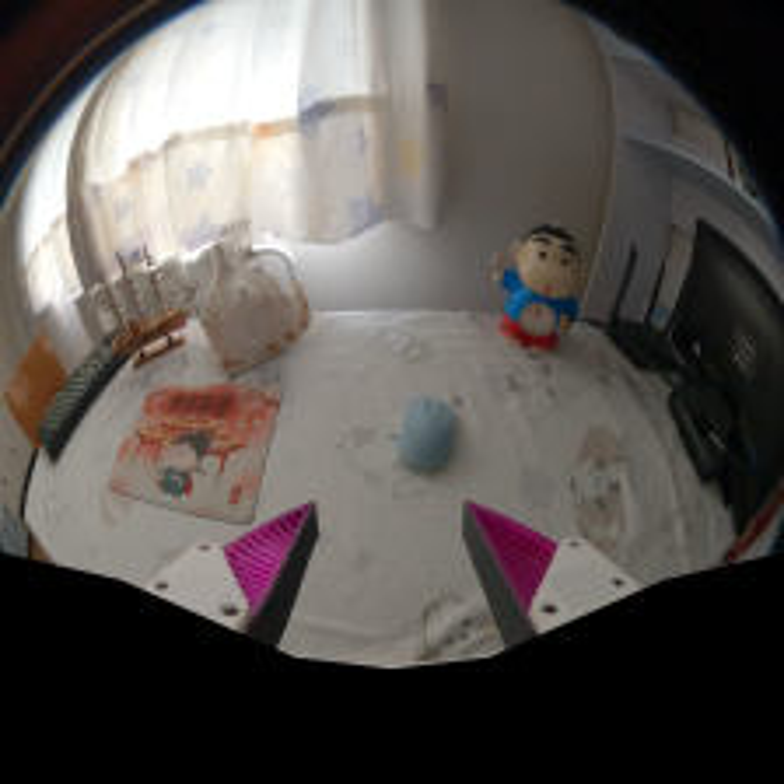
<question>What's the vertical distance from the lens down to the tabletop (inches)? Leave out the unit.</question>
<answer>11.9</answer>
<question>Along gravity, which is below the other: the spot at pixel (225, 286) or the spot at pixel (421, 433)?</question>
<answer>spot at pixel (421, 433)</answer>
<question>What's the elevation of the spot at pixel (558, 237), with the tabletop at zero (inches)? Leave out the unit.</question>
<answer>8.2</answer>
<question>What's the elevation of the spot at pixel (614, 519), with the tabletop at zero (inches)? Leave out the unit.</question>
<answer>0.0</answer>
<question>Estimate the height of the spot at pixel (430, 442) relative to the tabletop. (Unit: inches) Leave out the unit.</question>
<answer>1.1</answer>
